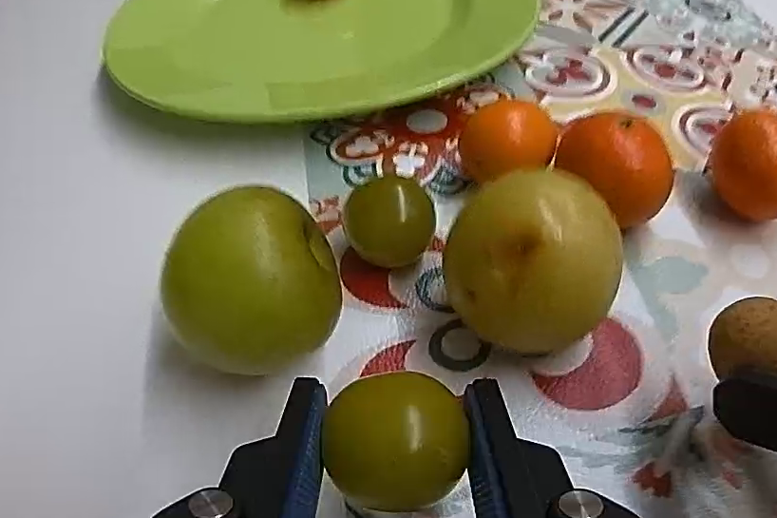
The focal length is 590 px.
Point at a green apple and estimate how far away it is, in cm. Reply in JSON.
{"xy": [250, 292], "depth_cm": 13.1}
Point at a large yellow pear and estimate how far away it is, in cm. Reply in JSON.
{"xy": [532, 260], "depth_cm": 13.3}
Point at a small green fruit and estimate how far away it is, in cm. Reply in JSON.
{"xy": [397, 441], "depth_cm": 10.4}
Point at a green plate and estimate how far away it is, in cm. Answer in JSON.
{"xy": [402, 49], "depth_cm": 25.5}
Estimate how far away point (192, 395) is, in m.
0.16
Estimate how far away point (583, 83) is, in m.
0.25
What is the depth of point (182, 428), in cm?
15.0
